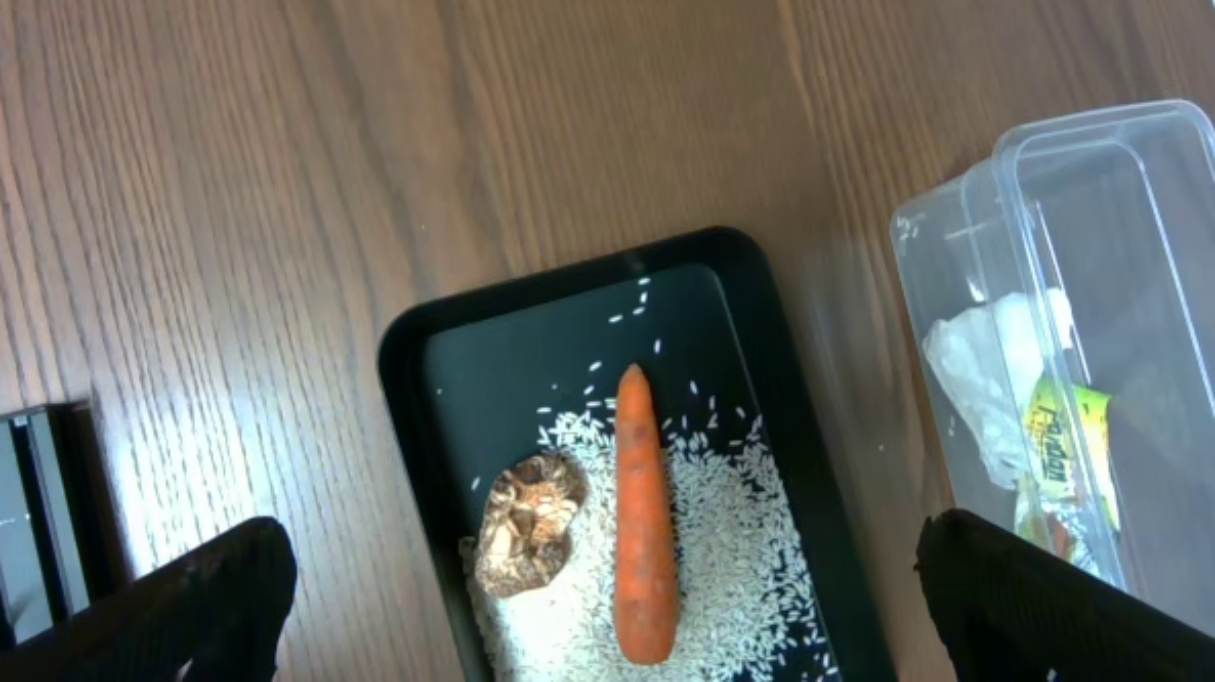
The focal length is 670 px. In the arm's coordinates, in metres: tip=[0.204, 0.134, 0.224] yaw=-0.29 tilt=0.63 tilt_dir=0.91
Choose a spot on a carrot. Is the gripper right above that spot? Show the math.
Carrot: at (642, 562)
Where the gripper would land: (482, 444)
Gap right in the image ≈ 0.072 m
Gap up in the image ≈ -0.053 m
Image right, in the arm's axes = (cos(yaw), sin(yaw)) = (cos(-0.29), sin(-0.29)) = (0.958, -0.286)
Image up, in the arm's axes = (-sin(yaw), cos(yaw)) = (0.286, 0.958)
Move = gap right · image right + gap up · image up = 0.072 · (0.958, -0.286) + (-0.053) · (0.286, 0.958) = (0.054, -0.071) m
Goal = tip + move = (0.204, 0.134) + (0.054, -0.071) = (0.258, 0.063) m
Length of the move = √(0.054² + (-0.071)²) = 0.089 m
Lined up (within 0.02 m)? 0.089 ≥ 0.02, so no
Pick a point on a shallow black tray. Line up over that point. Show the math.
Shallow black tray: at (488, 353)
Where the gripper would land: (482, 444)
Gap right in the image ≈ 0.002 m
Gap up in the image ≈ 0.043 m
Image right, in the arm's axes = (cos(yaw), sin(yaw)) = (cos(-0.29), sin(-0.29)) = (0.958, -0.286)
Image up, in the arm's axes = (-sin(yaw), cos(yaw)) = (0.286, 0.958)
Move = gap right · image right + gap up · image up = 0.002 · (0.958, -0.286) + 0.043 · (0.286, 0.958) = (0.014, 0.041) m
Goal = tip + move = (0.204, 0.134) + (0.014, 0.041) = (0.218, 0.175) m
Length of the move = √(0.014² + 0.041²) = 0.043 m
Lined up already (within 0.02 m)? 0.043 ≥ 0.02, so no
